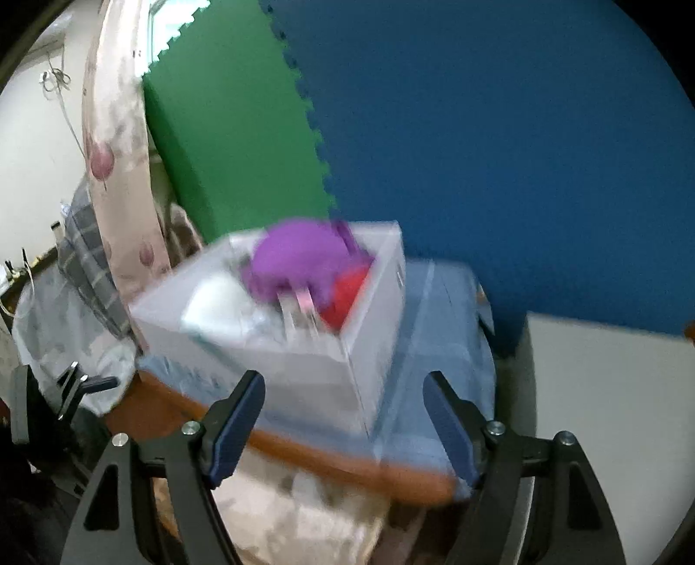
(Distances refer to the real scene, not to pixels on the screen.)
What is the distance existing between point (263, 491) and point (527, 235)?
2.133ft

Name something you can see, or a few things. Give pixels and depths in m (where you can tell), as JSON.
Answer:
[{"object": "floral curtain", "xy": [117, 165]}, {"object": "white box", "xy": [303, 365], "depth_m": 0.176}, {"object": "plaid cloth", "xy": [82, 257]}, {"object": "white cabinet", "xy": [608, 412]}]

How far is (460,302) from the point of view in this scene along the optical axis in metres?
0.359

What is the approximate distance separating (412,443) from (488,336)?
0.346m

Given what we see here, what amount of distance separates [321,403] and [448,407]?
0.425 feet

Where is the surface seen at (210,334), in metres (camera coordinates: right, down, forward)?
(-0.104, 0.027, 0.190)

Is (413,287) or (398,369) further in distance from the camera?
(413,287)

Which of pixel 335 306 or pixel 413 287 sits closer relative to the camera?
pixel 335 306

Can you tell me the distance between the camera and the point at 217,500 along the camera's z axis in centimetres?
33.9

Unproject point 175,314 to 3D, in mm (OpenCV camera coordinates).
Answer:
(-240, 21, 330)

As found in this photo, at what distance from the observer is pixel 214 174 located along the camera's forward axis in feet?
2.150

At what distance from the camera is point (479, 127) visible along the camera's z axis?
326mm

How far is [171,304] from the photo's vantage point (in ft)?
1.061

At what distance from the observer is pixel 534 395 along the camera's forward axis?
0.798 feet

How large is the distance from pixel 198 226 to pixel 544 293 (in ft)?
3.360

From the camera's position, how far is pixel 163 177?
0.694 meters

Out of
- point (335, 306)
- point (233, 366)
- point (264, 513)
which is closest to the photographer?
point (233, 366)

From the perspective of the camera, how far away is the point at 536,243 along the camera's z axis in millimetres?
387
